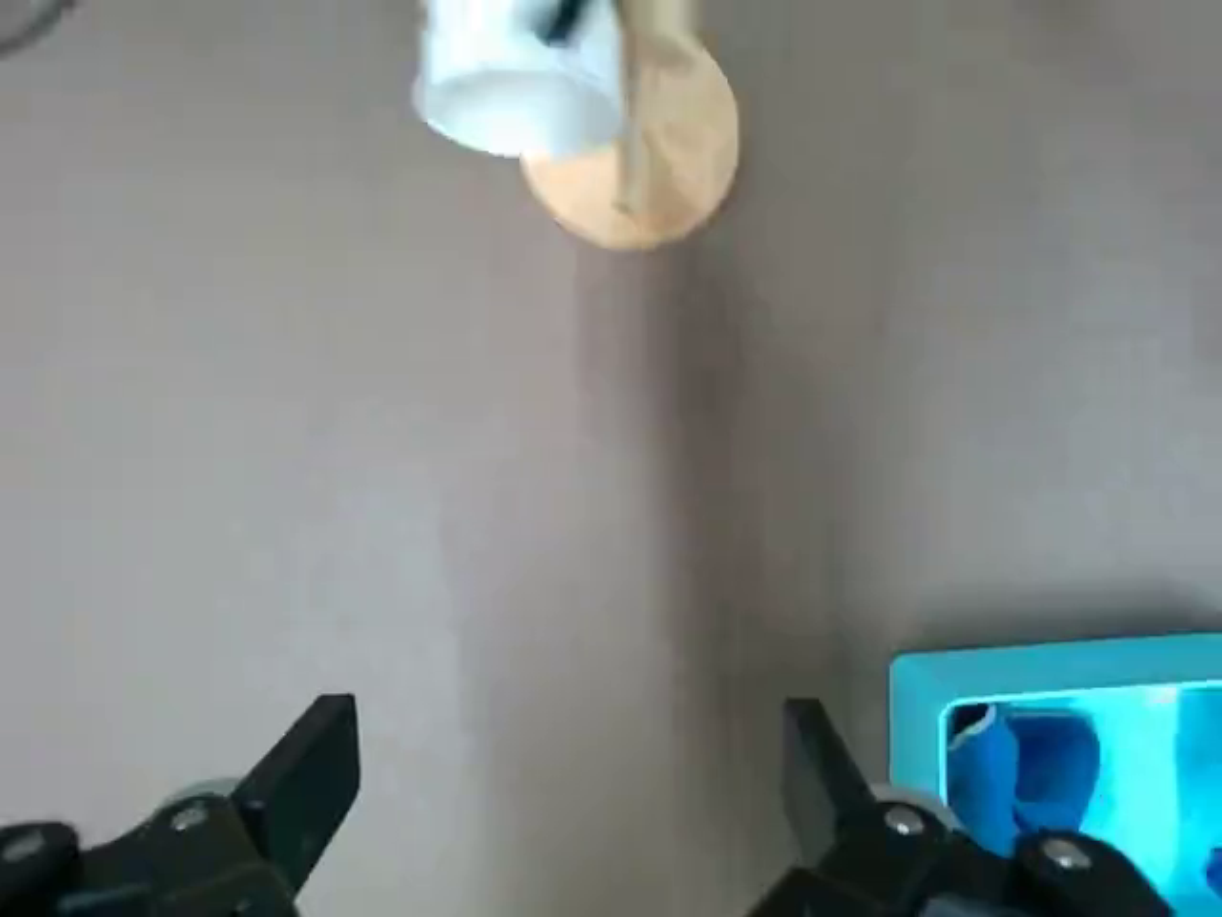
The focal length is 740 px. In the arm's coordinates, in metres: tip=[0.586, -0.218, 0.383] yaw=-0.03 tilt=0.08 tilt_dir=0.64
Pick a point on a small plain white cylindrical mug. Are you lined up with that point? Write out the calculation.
Small plain white cylindrical mug: at (499, 90)
Where the gripper would land: (580, 497)
Offset right in the picture ≈ -0.034 m
Offset up in the picture ≈ 0.203 m
Picture right, in the arm's axes = (cos(yaw), sin(yaw)) = (cos(-0.03), sin(-0.03)) = (1.000, -0.030)
Picture up, in the arm's axes = (-sin(yaw), cos(yaw)) = (0.030, 1.000)
Move = offset right · picture right + offset up · picture up = -0.034 · (1.000, -0.030) + 0.203 · (0.030, 1.000) = (-0.028, 0.204) m
Goal = tip + move = (0.586, -0.218) + (-0.028, 0.204) = (0.558, -0.014) m
Distance to move = √((-0.028)² + 0.204²) = 0.206 m
Lined up (within 0.02 m)? 0.206 ≥ 0.02, so no
